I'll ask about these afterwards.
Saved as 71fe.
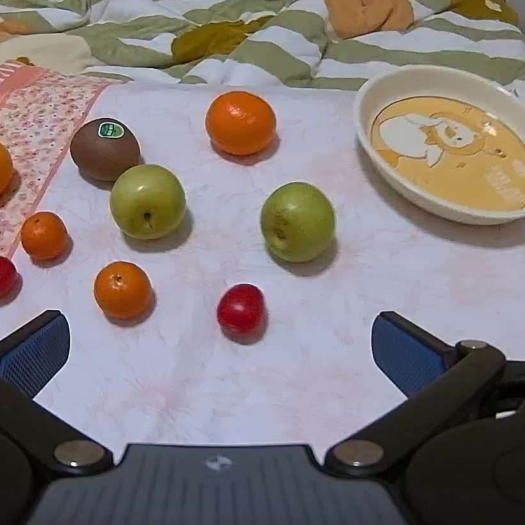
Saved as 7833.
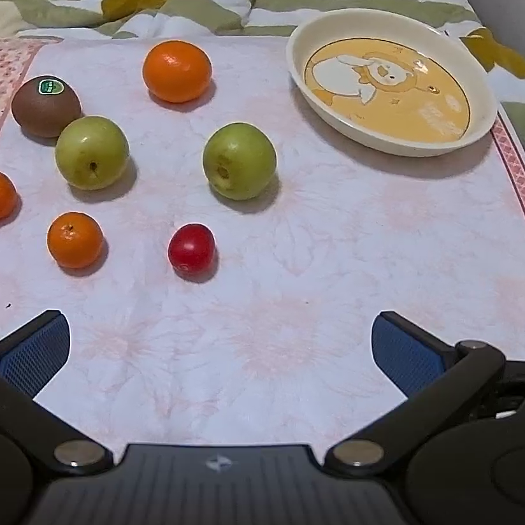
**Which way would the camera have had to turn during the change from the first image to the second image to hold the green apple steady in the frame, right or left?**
right

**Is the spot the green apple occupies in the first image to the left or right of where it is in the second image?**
left

